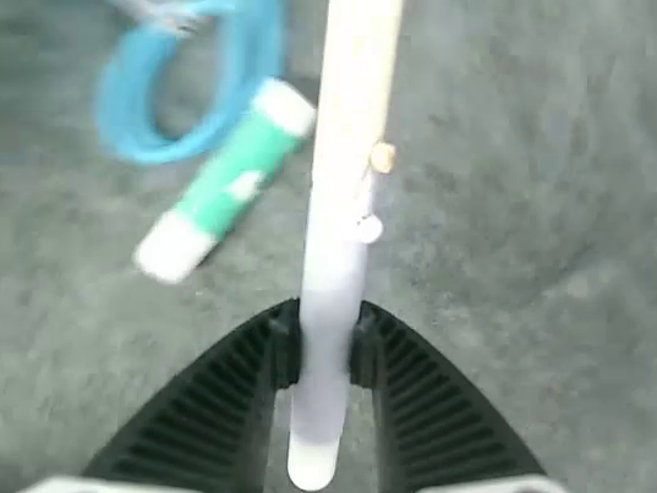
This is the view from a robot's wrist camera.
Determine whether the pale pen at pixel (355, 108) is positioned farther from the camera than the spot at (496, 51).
no
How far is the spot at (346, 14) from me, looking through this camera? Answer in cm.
9.4 centimetres
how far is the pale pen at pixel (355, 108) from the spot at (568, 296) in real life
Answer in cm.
16.0 centimetres
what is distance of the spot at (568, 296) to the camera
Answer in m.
0.222 metres
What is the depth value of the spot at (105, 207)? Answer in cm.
21.4 centimetres
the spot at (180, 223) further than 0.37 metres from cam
no
